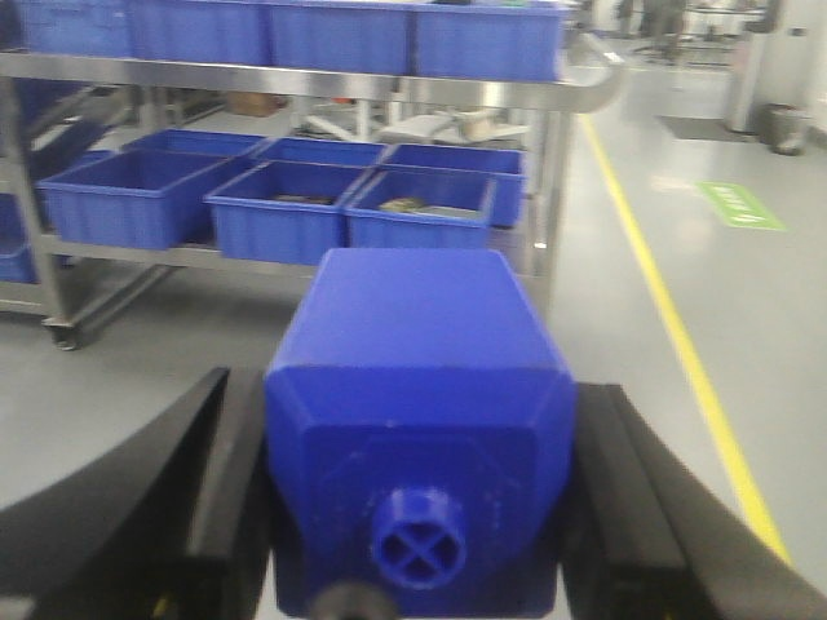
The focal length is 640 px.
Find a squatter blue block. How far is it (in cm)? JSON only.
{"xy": [420, 388], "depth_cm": 8.7}
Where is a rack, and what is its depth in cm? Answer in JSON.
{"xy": [388, 88], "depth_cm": 148.7}
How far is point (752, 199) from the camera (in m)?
3.369
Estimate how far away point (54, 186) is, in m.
1.693
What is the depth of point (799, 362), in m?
1.983
